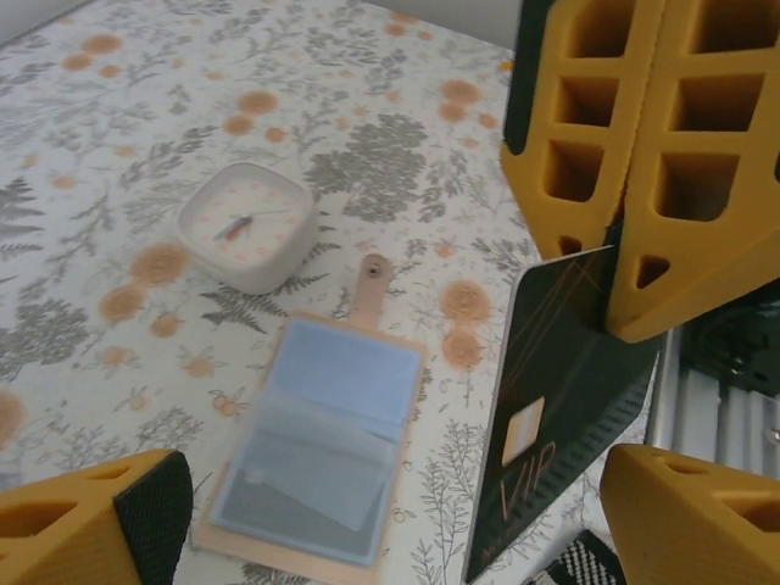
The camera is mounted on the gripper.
**Question:** Swinging the camera left or right: which one points it more away from the floral cloth near column 131, row 354?
**Answer:** Right.

**Question:** For the longest reach from an image edge to the dark VIP card near column 573, row 383, should the arm enter from the right or left edge?
**Answer:** Left.

**Question:** Moving the floral cloth near column 131, row 354 which way, left or right, would make it more off-centre in the picture?
**Answer:** Left.

